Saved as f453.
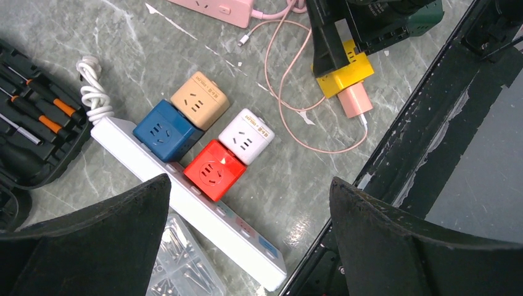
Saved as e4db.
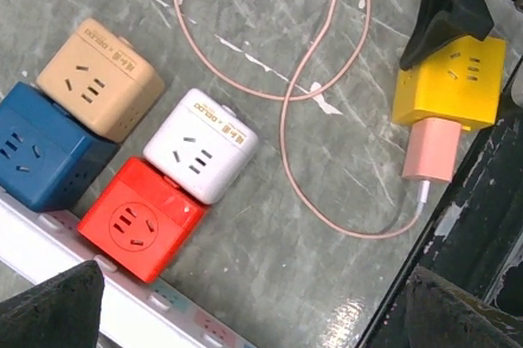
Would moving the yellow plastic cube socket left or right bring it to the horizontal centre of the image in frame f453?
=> left
